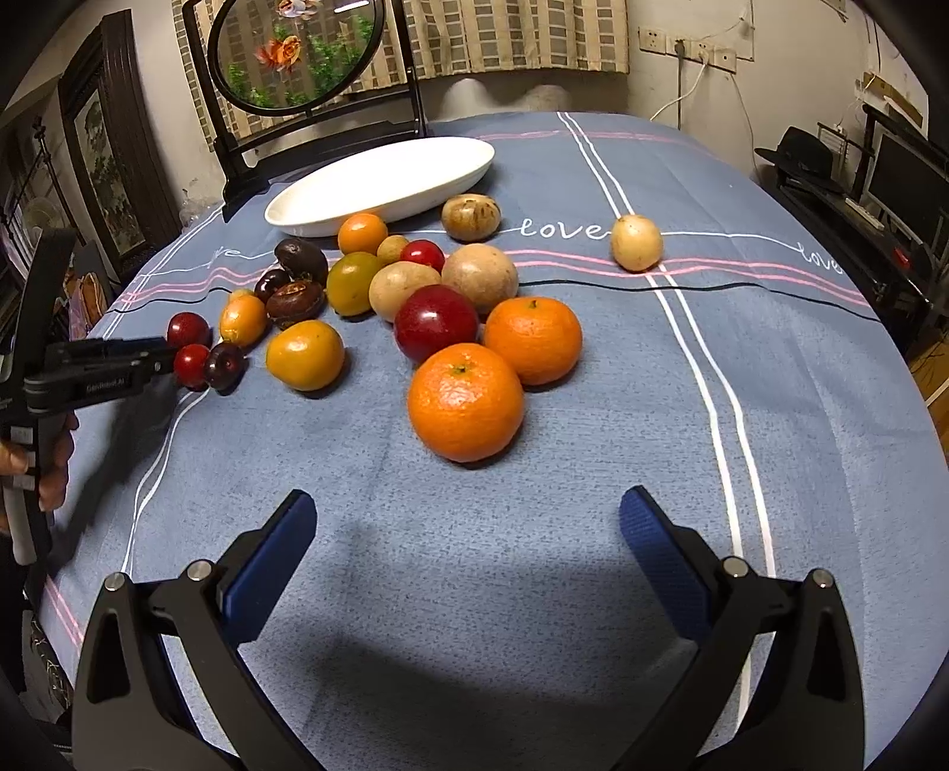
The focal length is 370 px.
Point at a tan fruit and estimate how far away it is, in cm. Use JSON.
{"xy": [393, 284], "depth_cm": 18.4}
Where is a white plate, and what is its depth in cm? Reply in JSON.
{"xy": [397, 180], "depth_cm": 37.3}
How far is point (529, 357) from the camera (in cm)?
14.9
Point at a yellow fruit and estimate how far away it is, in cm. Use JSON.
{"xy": [308, 354], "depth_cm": 16.6}
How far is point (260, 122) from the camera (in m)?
0.838
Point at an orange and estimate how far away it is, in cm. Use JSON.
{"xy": [466, 397], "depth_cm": 12.6}
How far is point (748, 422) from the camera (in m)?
0.128
